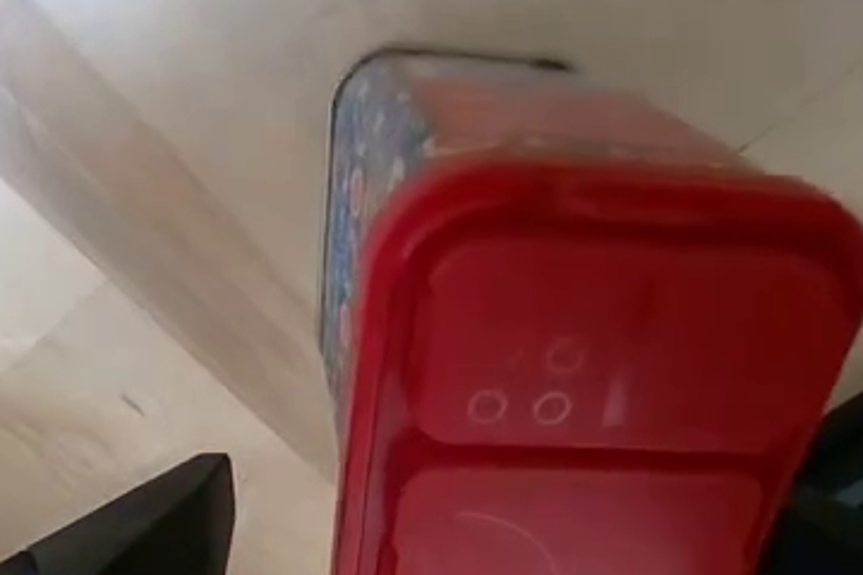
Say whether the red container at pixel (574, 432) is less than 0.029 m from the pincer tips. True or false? False.
